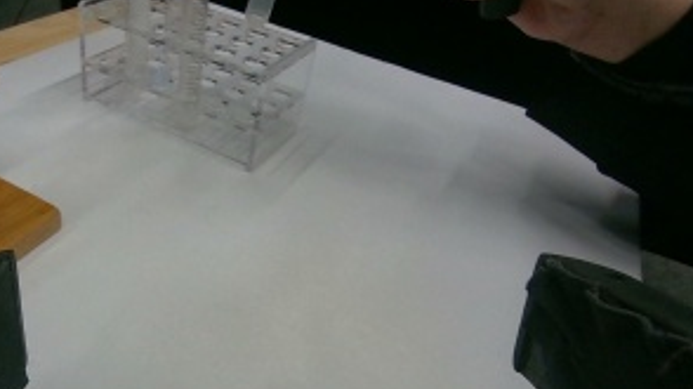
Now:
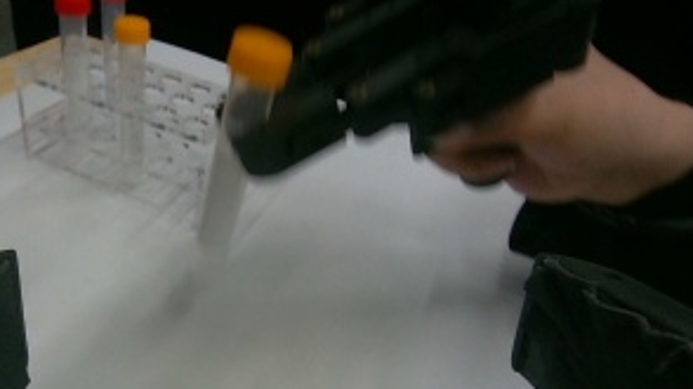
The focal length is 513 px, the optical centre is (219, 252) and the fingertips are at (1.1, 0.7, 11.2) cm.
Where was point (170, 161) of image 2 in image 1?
[226, 104]
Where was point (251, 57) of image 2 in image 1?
out of view
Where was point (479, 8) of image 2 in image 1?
out of view
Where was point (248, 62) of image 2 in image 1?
out of view
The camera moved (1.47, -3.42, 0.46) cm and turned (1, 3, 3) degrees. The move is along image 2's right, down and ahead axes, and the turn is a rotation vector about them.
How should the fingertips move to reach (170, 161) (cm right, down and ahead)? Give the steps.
Same point in image 1: (226, 104)
Lens distortion: small
Corrected for the turn = (226, 104) rotated by (-1, -3, -3) degrees = (192, 114)
Parallax in y = 114 - 161 = -47 px
Pixels from centre = 114 - 252 = -138 px
Depth = (focal length * move down - pixels from centre * move ahead) / parallax = (513 * (-3.42) - (-138) * 0.46) / (-47) = (-1754.46 - (-63.48)) / (-47) = -1690.98 / (-47) = 36.0 cm
Right of the camera = (x - centre x) * depth / focal length = (170 - 219) * 36.0 / 513 = -3.4 cm
Down from the camera = (y - centre y) * depth / focal length = (161 - 252) * 36.0 / 513 = -6.4 cm
From the fingertips = (right, down, depth) - fingertips = (-3.4, -6.4, 36.0) - (1.1, 0.7, 11.2) = (-4.5, -7.1, 24.8) cm
Between the fingers? no
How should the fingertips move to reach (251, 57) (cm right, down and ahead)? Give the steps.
Same point in image 1: out of view, so can't triangulate
Depth by eye: about 16.8 cm
Right of the camera = (x - centre x) * depth / focal length = (251 - 219) * 16.8 / 513 = 1.0 cm
Down from the camera = (y - centre y) * depth / focal length = (57 - 252) * 16.8 / 513 = -6.4 cm
From the fingertips = (right, down, depth) - fingertips = (1.0, -6.4, 16.8) - (1.1, 0.7, 11.2) = (-0.1, -7.1, 5.6) cm
Between the fingers? no
